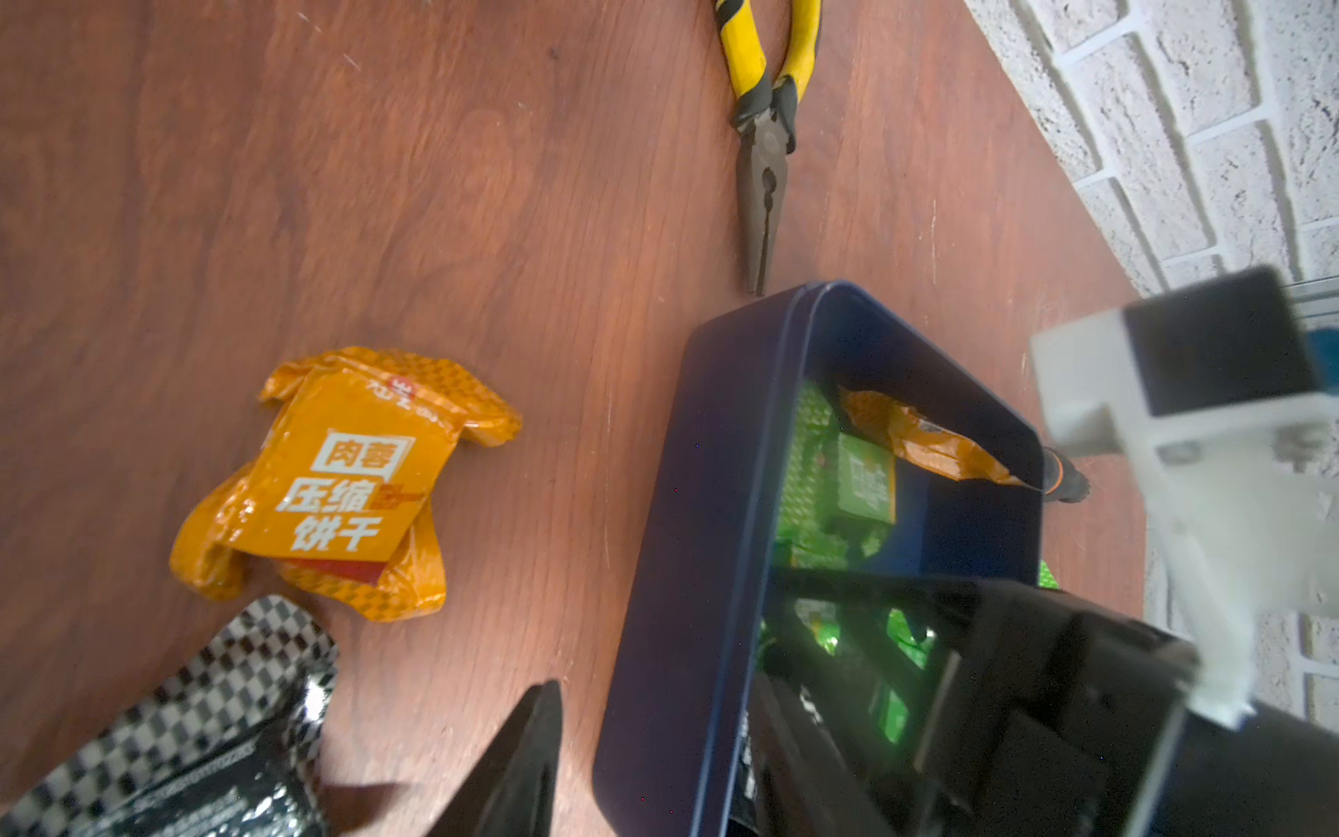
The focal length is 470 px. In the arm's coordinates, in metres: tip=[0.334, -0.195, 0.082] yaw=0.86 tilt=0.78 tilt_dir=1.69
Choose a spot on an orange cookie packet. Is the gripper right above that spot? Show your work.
Orange cookie packet: at (323, 507)
Spot straight below the gripper: (544, 608)
Offset right in the picture ≈ -0.059 m
Offset up in the picture ≈ 0.036 m
Picture right, in the arm's axes = (cos(yaw), sin(yaw)) = (cos(0.86), sin(0.86)) = (0.652, 0.758)
Picture up, in the arm's axes = (-sin(yaw), cos(yaw)) = (-0.758, 0.652)
Move = offset right × picture right + offset up × picture up = -0.059 × (0.652, 0.758) + 0.036 × (-0.758, 0.652) = (-0.066, -0.021) m
Target = tip + move = (0.334, -0.195) + (-0.066, -0.021) = (0.268, -0.216) m
Distance to move = √((-0.066)² + (-0.021)²) = 0.069 m
Lined up (within 0.02 m)? 0.069 ≥ 0.02, so no
